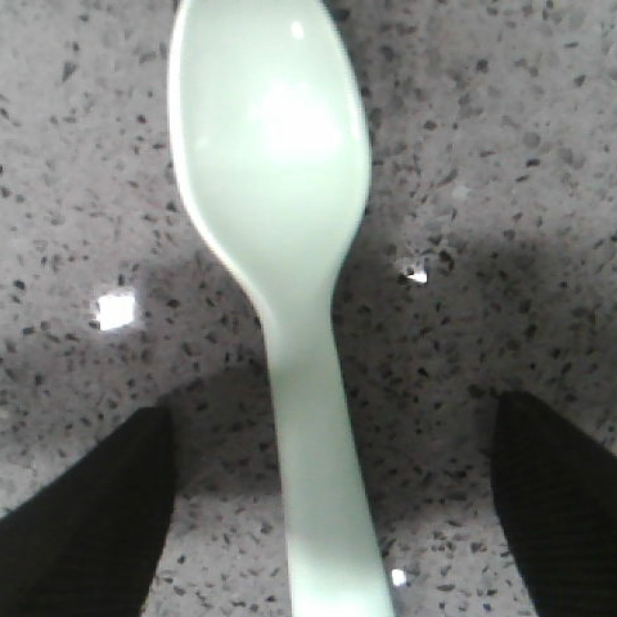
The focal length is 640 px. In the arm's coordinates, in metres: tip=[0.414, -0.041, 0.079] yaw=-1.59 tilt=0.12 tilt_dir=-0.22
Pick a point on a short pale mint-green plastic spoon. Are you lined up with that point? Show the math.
Short pale mint-green plastic spoon: at (269, 131)
Spot straight below the gripper: (331, 433)
Error right in the image ≈ -0.011 m
Error up in the image ≈ 0.057 m
Image right, in the arm's axes = (cos(yaw), sin(yaw)) = (cos(-1.59), sin(-1.59)) = (-0.019, -1.000)
Image up, in the arm's axes = (-sin(yaw), cos(yaw)) = (1.000, -0.019)
Move = error right · image right + error up · image up = -0.011 · (-0.019, -1.000) + 0.057 · (1.000, -0.019) = (0.057, 0.010) m
Target = tip + move = (0.414, -0.041) + (0.057, 0.010) = (0.471, -0.031) m
Length of the move = √(0.057² + 0.010²) = 0.058 m
Lined up (within 0.02 m)? 0.058 ≥ 0.02, so no
